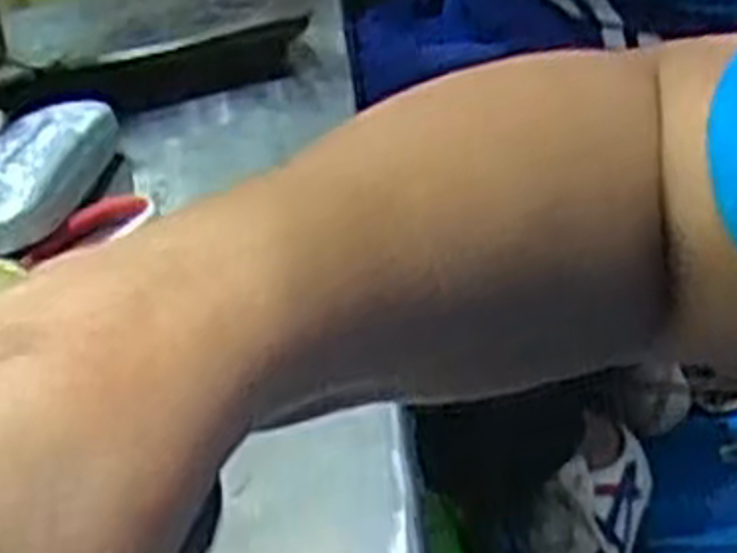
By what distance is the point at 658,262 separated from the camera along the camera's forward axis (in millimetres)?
344

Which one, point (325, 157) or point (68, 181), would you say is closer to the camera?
point (325, 157)

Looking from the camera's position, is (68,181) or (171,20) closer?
(68,181)

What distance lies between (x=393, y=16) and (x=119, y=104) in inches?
16.89

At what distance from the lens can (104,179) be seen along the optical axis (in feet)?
2.725

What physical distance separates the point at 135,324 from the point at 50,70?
0.692 meters

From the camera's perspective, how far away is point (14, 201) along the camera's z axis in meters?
0.735

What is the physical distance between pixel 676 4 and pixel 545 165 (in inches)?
27.66

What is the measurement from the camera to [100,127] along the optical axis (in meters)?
0.818

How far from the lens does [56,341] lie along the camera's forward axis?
20.5 centimetres

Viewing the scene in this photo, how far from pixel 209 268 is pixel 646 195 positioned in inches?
5.88

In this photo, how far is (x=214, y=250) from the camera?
0.232 metres

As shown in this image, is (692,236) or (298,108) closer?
(692,236)

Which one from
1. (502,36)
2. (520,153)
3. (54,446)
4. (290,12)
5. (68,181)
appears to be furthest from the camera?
(502,36)

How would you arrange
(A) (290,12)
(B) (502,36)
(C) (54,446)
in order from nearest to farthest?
(C) (54,446) < (A) (290,12) < (B) (502,36)

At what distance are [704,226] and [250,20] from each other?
595mm

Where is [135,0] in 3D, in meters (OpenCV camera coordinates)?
(-0.156, -0.185, 0.966)

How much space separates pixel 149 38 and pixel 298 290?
72.3 cm

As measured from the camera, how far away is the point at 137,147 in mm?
850

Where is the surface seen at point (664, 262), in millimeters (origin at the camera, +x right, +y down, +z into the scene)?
(72, -3, 346)

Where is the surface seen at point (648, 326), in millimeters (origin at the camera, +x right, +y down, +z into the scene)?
(69, 12, 347)

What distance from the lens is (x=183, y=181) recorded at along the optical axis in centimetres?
81.2

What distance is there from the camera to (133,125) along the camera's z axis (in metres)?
0.858
